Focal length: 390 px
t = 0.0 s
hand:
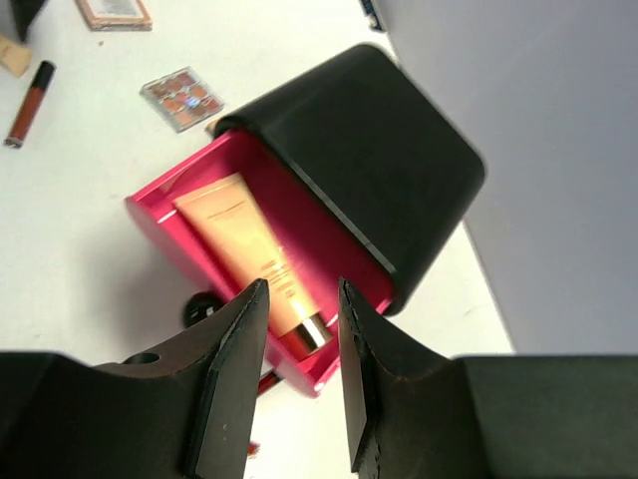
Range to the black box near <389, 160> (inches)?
That's 12.5 inches.
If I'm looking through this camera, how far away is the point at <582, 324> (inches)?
About 19.2 inches from the camera.
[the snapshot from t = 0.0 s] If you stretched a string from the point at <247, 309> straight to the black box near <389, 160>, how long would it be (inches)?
About 9.4 inches apart.
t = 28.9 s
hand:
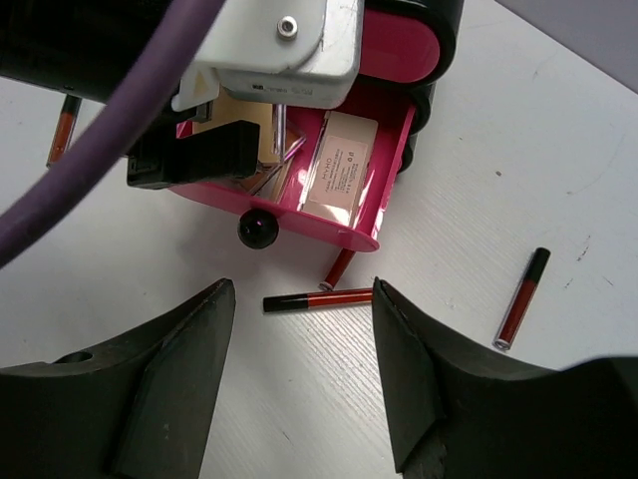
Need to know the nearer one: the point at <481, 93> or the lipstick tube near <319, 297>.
The lipstick tube near <319, 297> is nearer the lens.
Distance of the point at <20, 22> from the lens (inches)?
Close to 5.0 inches.
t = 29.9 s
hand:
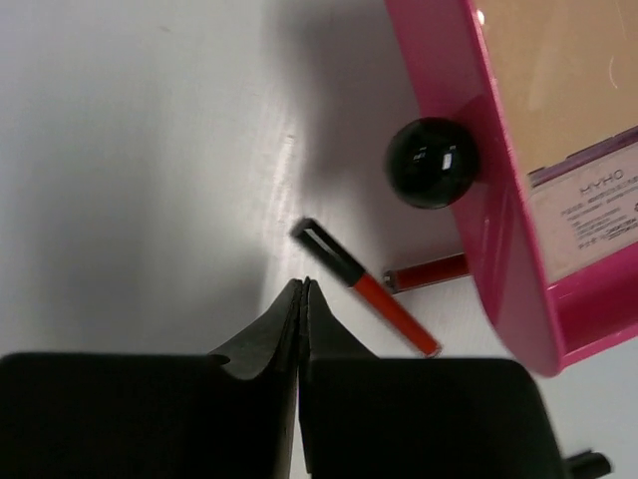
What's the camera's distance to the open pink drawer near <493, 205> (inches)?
5.0 inches from the camera.
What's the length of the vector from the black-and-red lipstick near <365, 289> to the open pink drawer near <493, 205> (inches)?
Estimated: 3.2 inches.
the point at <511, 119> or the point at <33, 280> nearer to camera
The point at <511, 119> is closer.
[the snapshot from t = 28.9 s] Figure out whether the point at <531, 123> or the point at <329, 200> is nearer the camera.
Going with the point at <329, 200>.
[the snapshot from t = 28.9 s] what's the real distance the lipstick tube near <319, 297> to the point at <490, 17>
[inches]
Approximately 17.3 inches.
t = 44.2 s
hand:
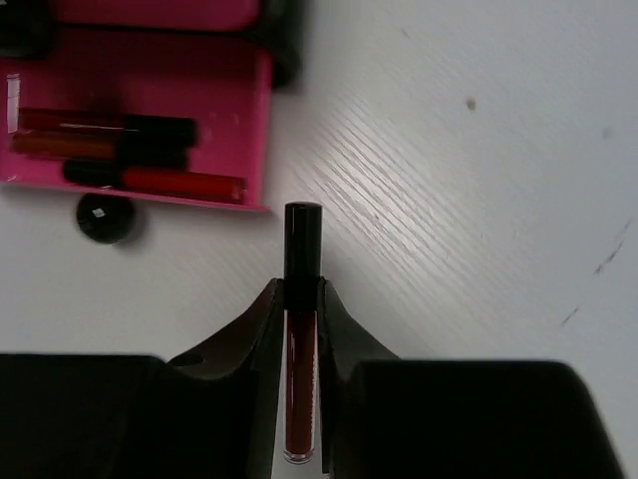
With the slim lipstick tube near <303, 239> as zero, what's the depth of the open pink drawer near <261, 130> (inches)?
2.8 inches farther.
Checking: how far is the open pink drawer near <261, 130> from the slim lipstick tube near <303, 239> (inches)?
Somewhere around 3.8 inches.
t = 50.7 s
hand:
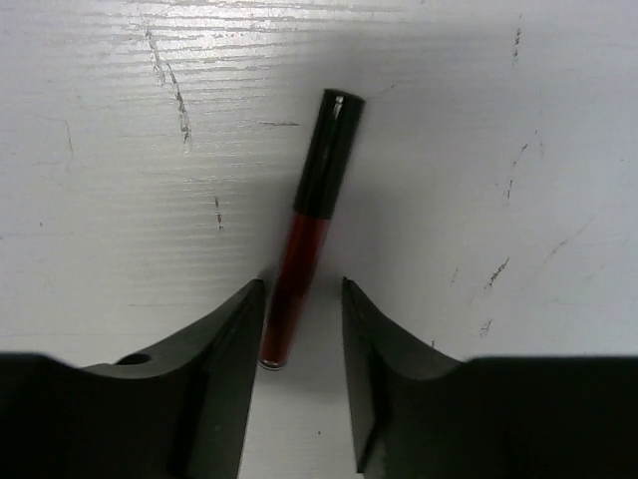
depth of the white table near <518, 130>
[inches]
Estimated at 5.0 inches.
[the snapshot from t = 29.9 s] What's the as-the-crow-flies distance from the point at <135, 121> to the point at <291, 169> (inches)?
Estimated: 2.8 inches.
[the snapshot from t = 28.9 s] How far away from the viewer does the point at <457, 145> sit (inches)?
Close to 16.5 inches.
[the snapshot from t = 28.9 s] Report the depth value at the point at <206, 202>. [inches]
12.3 inches, roughly.
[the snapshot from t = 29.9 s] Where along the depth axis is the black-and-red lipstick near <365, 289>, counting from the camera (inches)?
It's 7.6 inches away.
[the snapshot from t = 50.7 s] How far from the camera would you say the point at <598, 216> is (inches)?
I'd estimate 5.6 inches.
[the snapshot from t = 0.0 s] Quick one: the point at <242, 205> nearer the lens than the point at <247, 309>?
no
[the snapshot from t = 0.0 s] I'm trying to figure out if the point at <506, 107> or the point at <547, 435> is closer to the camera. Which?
Closer: the point at <547, 435>
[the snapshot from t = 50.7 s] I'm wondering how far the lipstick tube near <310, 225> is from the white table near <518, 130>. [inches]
Around 3.0 inches.
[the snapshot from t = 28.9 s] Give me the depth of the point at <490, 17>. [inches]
Roughly 19.8 inches from the viewpoint.
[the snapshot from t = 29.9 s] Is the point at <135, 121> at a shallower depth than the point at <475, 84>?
no
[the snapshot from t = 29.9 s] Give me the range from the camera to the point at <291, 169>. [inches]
Approximately 7.5 inches.
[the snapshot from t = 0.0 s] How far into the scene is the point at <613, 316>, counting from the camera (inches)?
It's about 18.1 inches away.
